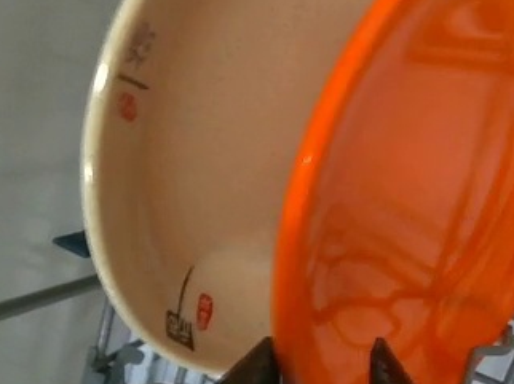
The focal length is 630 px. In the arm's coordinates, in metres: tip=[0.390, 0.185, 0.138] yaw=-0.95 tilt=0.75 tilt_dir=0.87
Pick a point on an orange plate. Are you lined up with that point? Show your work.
Orange plate: at (439, 155)
Where the gripper would land if lowered straight down: (320, 346)
Gap right in the picture: about 0.023 m
Gap up in the picture: about 0.046 m
Picture right, in the arm's axes = (cos(yaw), sin(yaw)) = (cos(-0.95), sin(-0.95)) = (0.582, -0.813)
Picture up, in the arm's axes = (-sin(yaw), cos(yaw)) = (0.813, 0.582)
Move = gap right * picture right + gap up * picture up = 0.023 * (0.582, -0.813) + 0.046 * (0.813, 0.582) = (0.051, 0.008) m
Goal = tip + move = (0.390, 0.185) + (0.051, 0.008) = (0.441, 0.193) m
Distance to move = sqrt(0.051^2 + 0.008^2) = 0.052 m
Lined up (within 0.02 m)? 0.052 >= 0.02, so no
